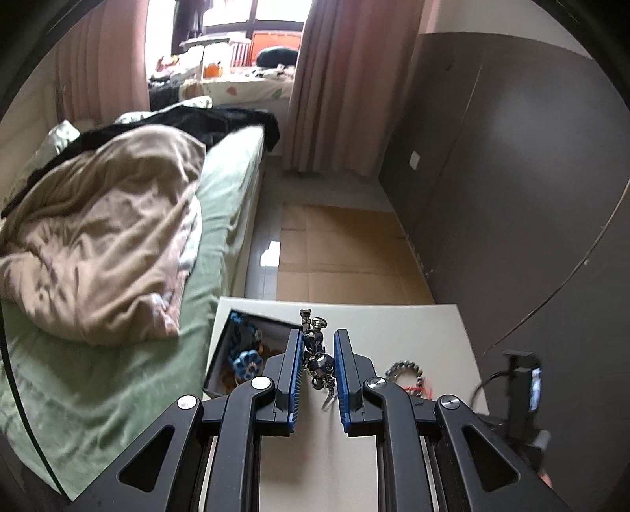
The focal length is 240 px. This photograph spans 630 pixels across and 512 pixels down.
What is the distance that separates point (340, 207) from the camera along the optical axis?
135.3cm

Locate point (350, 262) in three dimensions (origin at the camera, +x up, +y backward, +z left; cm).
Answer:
(5.0, -107.9, -15.1)

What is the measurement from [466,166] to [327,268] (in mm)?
739

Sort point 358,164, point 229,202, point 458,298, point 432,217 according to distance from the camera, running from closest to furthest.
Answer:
1. point 229,202
2. point 458,298
3. point 432,217
4. point 358,164

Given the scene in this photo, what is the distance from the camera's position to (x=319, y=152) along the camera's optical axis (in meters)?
1.403

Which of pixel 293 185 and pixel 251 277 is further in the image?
pixel 293 185

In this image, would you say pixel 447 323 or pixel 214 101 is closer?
pixel 447 323

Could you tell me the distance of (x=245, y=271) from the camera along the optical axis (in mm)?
782

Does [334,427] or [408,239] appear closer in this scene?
[334,427]

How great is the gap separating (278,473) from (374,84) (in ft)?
5.373

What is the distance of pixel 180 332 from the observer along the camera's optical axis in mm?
321

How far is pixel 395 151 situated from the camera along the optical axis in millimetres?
1373

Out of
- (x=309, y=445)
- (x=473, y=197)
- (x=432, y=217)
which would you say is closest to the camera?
(x=309, y=445)

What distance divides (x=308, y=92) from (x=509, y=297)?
137.5cm

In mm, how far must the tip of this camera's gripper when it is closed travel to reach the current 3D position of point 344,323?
252

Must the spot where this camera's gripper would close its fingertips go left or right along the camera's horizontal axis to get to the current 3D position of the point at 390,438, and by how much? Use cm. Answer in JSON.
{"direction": "right", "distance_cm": 2.0}

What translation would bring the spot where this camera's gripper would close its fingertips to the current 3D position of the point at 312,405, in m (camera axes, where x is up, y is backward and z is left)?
(-0.137, -0.154, 0.005)

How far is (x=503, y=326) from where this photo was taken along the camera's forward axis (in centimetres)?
59.1

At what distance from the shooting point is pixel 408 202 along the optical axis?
4.122ft

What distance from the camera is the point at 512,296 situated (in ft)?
1.860

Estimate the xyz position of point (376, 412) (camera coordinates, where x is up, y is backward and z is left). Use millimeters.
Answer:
(-46, -69, -20)

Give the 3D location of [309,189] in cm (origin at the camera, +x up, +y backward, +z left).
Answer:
(52.3, -144.2, 4.5)

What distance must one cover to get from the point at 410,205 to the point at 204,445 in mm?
1363

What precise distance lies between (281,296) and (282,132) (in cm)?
106.6

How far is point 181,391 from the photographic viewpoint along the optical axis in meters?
0.265

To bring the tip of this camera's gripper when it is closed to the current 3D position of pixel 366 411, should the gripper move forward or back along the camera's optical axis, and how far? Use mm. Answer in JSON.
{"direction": "back", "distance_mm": 61}

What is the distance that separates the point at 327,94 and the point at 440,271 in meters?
1.133
